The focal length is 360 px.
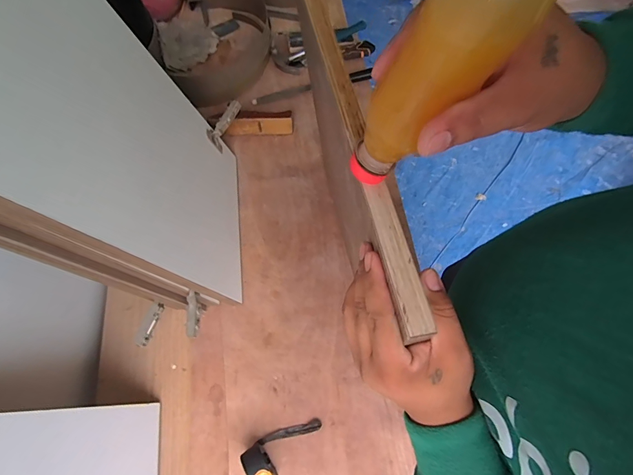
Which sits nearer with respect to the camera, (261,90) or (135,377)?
(135,377)

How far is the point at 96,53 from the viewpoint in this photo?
492 mm

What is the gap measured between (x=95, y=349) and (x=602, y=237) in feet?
2.448

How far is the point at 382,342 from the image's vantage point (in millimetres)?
249

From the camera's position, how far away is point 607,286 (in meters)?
0.212

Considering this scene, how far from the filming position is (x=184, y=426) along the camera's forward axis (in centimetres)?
61.0

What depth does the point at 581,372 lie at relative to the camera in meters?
0.206

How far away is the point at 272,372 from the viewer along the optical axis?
2.094 ft

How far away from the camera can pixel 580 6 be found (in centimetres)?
175.9

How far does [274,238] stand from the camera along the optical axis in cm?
75.1

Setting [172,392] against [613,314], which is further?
[172,392]

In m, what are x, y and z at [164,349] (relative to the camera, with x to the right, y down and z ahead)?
(-0.277, 0.204, 0.659)

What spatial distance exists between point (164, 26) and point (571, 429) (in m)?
1.179

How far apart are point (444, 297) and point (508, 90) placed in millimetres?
138

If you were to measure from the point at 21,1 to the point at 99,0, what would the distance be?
0.291 feet

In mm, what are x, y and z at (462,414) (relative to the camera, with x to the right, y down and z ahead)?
(110, 134, 273)

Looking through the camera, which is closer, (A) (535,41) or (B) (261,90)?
(A) (535,41)

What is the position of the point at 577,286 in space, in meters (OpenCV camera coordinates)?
(0.167, 0.032, 0.232)

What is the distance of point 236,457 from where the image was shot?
0.582 metres

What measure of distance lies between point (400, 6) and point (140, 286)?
205.3 centimetres

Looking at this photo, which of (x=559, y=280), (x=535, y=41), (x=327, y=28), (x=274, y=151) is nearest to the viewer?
(x=535, y=41)

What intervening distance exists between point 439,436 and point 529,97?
9.42 inches

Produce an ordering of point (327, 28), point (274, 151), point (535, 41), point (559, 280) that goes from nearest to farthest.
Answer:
1. point (535, 41)
2. point (559, 280)
3. point (327, 28)
4. point (274, 151)
